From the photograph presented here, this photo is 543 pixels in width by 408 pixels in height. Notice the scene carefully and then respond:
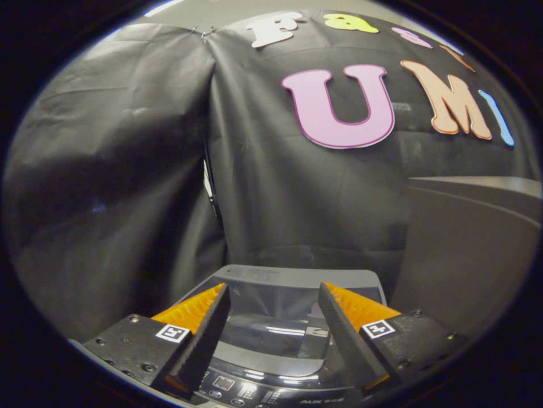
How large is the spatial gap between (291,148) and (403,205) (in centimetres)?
27.6

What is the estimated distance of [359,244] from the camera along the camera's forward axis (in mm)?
363

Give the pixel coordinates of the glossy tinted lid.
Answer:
(278, 317)

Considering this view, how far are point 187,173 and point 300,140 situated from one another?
0.948 ft

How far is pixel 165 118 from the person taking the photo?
0.36 meters

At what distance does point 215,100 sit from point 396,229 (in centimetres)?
56.5

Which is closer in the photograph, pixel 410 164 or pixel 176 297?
pixel 410 164

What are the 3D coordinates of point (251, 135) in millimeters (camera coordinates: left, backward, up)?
(46, -401, 182)

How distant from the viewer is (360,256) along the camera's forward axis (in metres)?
0.36

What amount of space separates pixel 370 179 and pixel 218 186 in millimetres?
338

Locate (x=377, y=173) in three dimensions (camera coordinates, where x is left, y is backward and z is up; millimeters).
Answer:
(-212, -326, 72)

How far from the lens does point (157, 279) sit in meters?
0.34

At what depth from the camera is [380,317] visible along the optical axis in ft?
0.24

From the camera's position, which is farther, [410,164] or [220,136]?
[220,136]

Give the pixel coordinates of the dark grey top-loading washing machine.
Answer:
(278, 362)

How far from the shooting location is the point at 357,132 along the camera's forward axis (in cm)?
32.1

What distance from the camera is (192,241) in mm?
430

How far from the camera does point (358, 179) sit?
0.34 meters

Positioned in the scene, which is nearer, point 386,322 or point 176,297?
point 386,322
